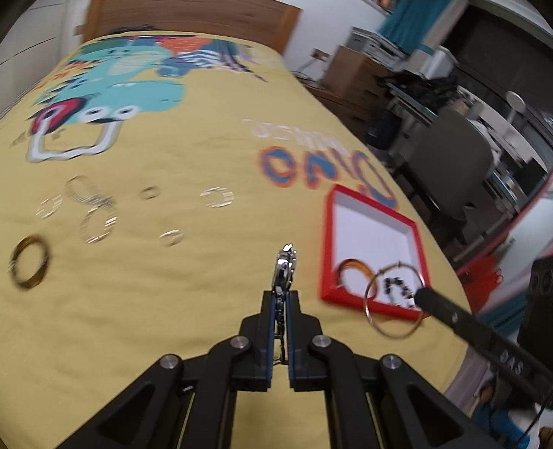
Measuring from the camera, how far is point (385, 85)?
1298 mm

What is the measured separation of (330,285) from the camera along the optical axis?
10.25 inches

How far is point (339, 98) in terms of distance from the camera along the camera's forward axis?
1.510 meters

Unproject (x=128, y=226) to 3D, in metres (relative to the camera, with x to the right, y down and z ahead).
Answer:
(-0.186, 0.000, 0.243)

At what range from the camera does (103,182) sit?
264 millimetres

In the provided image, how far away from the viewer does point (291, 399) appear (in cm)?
18.1

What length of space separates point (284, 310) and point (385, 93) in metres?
1.842

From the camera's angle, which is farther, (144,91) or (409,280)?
(144,91)

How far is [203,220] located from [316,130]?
1.562 ft

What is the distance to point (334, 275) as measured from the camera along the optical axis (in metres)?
0.303

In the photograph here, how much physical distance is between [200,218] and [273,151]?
23.0cm

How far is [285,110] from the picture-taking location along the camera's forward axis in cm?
64.9

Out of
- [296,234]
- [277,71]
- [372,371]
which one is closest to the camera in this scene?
[372,371]

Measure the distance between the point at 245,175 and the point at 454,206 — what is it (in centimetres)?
99.7

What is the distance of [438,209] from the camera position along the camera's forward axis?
0.889 metres

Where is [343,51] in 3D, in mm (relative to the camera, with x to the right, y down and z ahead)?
(529, -1424, 1413)

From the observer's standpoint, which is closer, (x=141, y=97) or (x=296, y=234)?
(x=296, y=234)

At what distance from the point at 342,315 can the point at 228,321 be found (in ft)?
0.480

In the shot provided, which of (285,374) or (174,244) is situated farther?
(174,244)

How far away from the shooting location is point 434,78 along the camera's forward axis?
0.930 m

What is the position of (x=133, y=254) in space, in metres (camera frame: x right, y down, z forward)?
(-0.167, 0.032, 0.226)

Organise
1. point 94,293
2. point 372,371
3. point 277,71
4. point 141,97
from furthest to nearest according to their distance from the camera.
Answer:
point 277,71
point 141,97
point 94,293
point 372,371

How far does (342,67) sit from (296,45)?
15.78 inches
